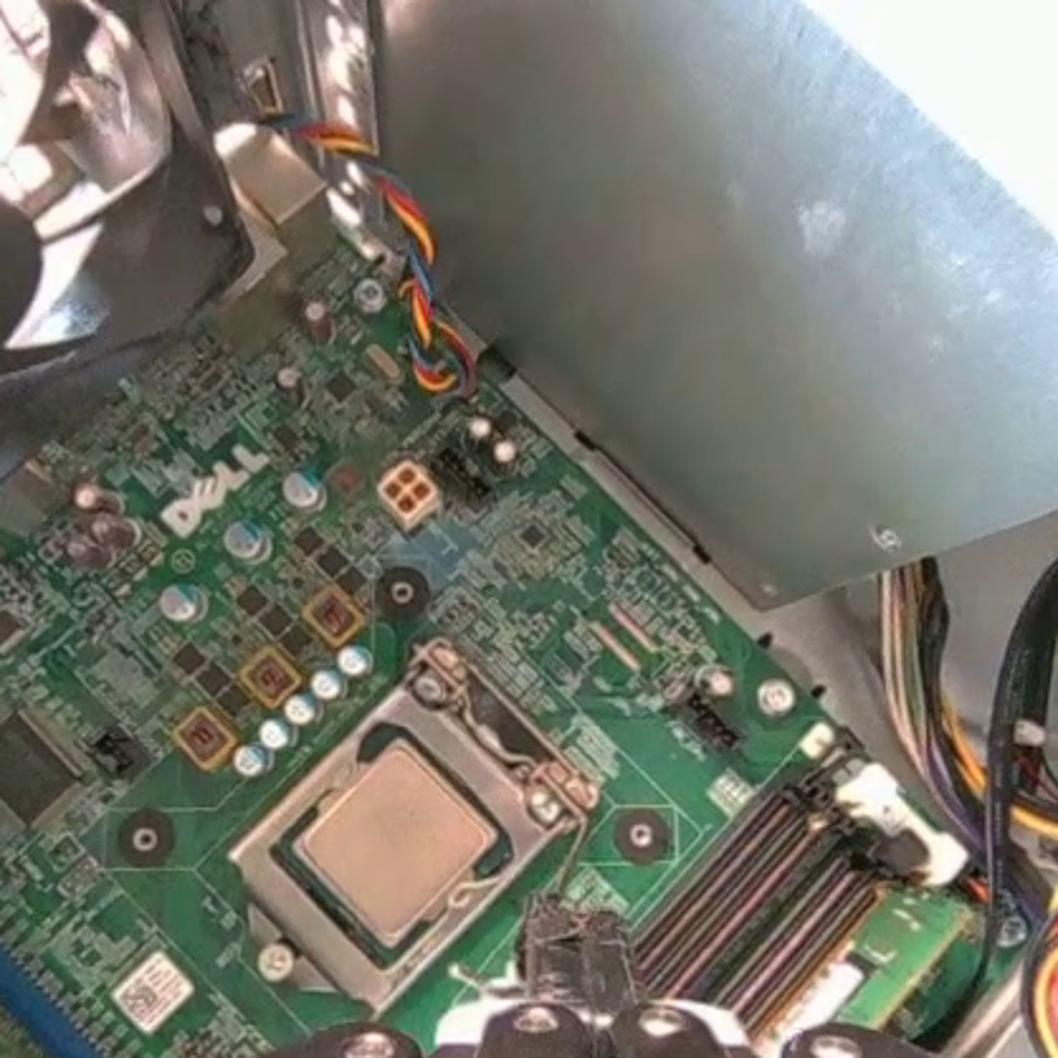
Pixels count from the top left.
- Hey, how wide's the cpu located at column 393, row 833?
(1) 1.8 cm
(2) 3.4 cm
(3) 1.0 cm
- 2
